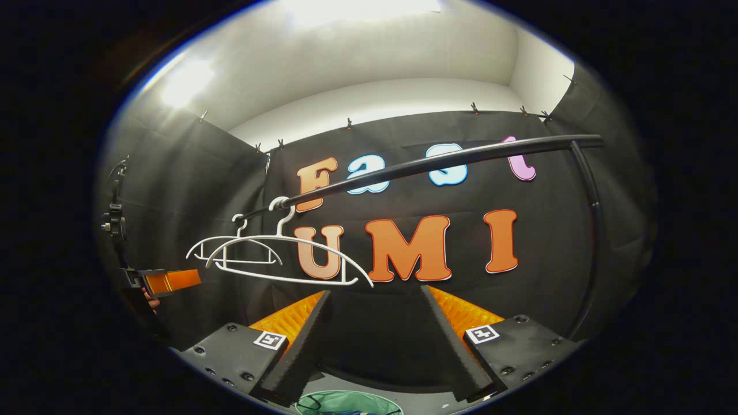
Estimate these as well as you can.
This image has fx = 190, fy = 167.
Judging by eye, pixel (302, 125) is 1330 mm from the camera.
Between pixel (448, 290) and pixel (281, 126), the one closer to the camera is pixel (448, 290).
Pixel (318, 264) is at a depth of 860 mm.
